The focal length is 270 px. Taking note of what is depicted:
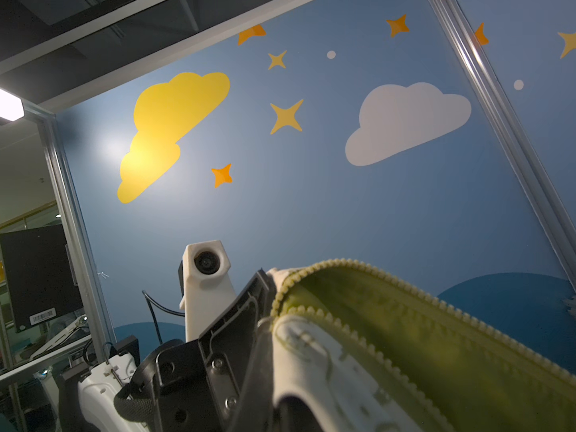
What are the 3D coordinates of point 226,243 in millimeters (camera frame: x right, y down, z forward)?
(-150, 58, 646)

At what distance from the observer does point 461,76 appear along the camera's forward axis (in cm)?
65.8

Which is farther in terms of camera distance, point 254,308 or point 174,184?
point 174,184

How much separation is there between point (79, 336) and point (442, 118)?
114.8 cm

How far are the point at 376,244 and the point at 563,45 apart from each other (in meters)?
0.470

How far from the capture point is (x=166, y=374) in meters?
0.162

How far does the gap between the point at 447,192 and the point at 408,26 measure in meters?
0.400

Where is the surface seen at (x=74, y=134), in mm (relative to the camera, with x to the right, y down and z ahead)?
(-559, -199, 650)

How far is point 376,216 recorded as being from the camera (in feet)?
2.128

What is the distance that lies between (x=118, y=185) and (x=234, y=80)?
38.5cm

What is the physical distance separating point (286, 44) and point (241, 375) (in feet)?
2.330

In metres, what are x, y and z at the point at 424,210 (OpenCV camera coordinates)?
(0.314, -0.016, 0.649)

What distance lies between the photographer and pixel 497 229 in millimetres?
648

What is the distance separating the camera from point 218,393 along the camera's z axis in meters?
0.158

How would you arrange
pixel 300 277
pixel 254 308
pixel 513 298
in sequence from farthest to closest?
pixel 513 298, pixel 254 308, pixel 300 277

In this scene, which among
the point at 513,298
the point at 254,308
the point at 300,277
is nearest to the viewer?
the point at 300,277

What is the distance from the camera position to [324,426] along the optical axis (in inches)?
2.63

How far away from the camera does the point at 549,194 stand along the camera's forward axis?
0.622m

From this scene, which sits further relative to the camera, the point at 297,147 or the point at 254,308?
the point at 297,147

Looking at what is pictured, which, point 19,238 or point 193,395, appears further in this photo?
point 19,238

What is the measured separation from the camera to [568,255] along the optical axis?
2.059 feet

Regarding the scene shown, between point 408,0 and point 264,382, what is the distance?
2.851ft

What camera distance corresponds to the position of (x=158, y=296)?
2.103ft
